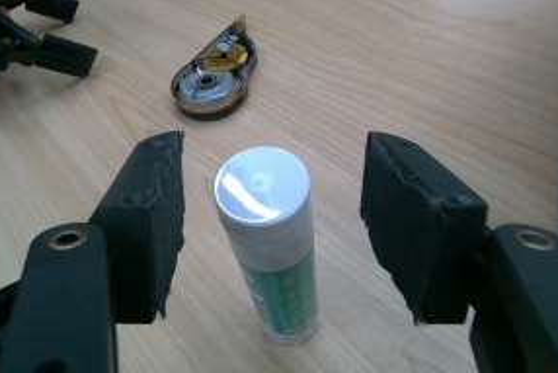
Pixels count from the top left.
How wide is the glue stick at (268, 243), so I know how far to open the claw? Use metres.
0.024 m

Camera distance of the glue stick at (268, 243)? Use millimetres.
117 mm

